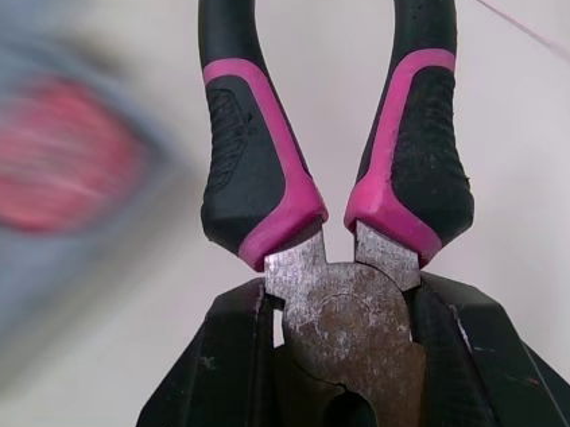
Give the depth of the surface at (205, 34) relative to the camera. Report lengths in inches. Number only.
4
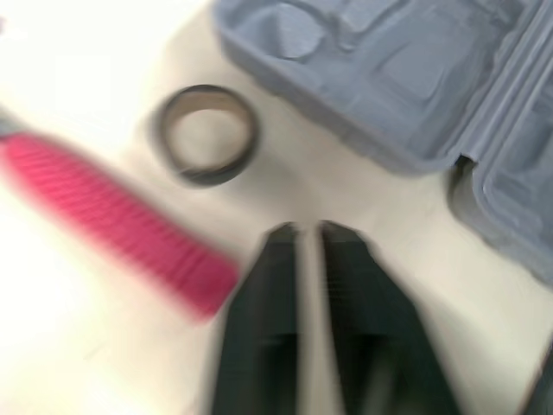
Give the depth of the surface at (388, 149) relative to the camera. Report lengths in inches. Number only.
5
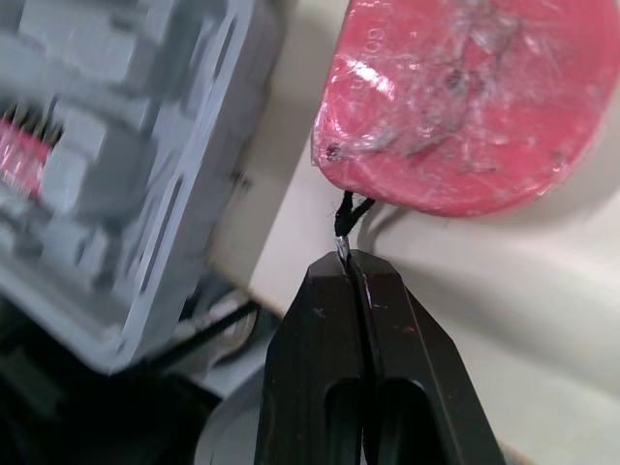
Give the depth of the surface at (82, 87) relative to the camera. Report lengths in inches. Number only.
5
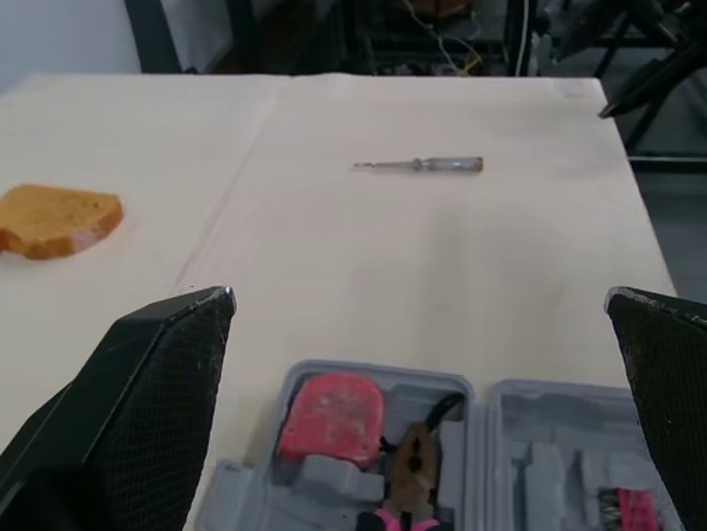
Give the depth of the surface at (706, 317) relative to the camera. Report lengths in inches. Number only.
3
